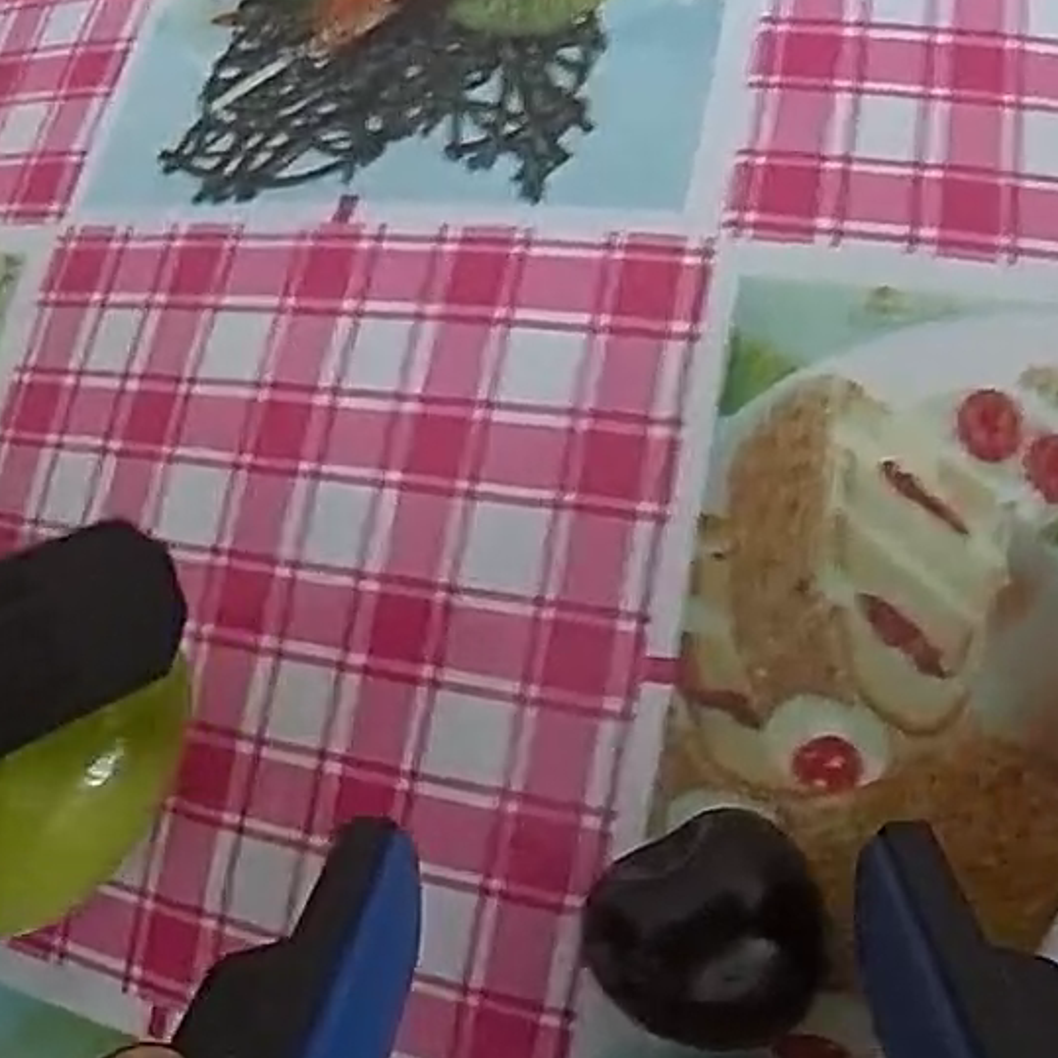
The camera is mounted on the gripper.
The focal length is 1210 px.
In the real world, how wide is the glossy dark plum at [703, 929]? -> It's about 2.7 centimeters across.
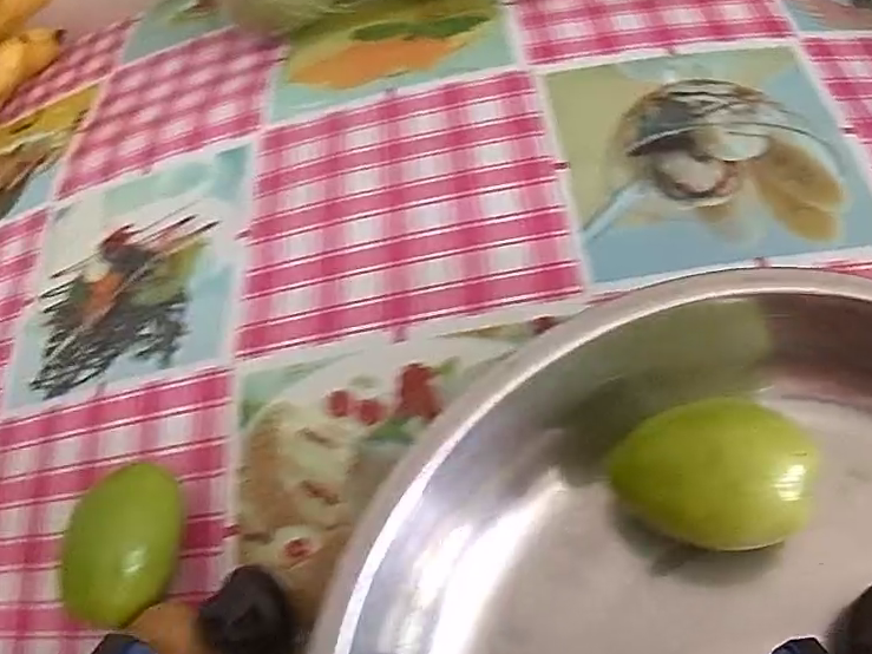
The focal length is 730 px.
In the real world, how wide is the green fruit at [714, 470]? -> It's about 3.8 centimeters across.
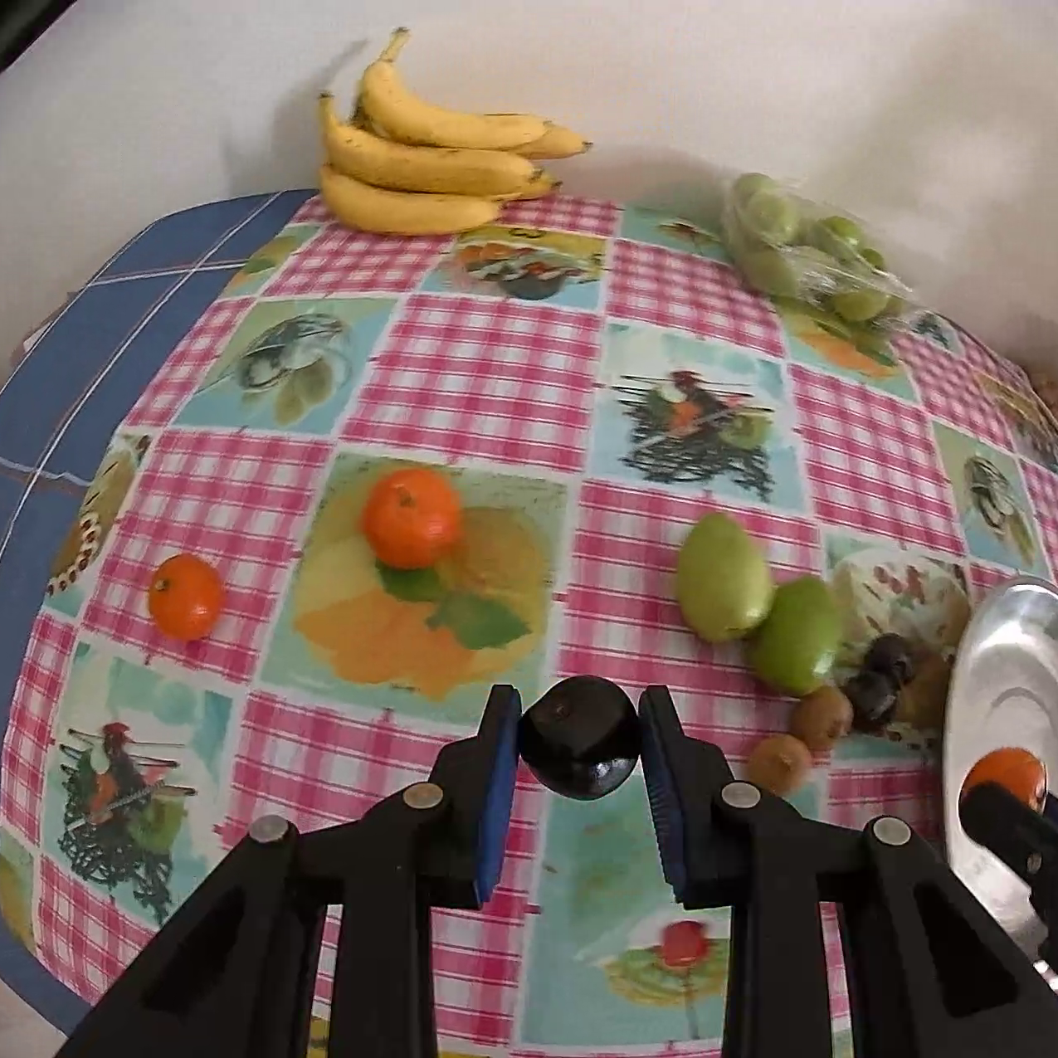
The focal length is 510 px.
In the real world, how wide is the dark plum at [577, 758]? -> It's about 2.9 centimeters across.
